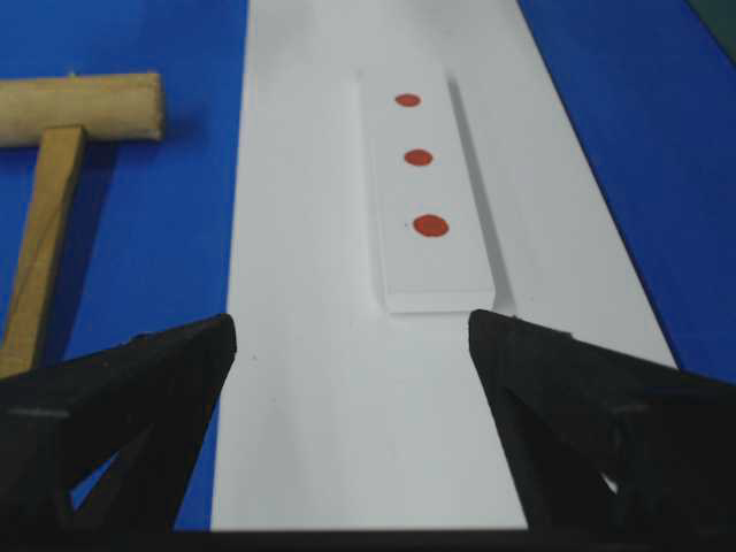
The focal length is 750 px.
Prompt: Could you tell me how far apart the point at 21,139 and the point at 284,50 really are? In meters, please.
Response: 0.204 meters

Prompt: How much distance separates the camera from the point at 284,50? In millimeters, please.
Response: 572 millimeters

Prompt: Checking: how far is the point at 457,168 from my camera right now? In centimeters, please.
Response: 45.0 centimeters

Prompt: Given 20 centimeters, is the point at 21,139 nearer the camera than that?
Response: Nope

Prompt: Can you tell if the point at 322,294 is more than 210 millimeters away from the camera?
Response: Yep

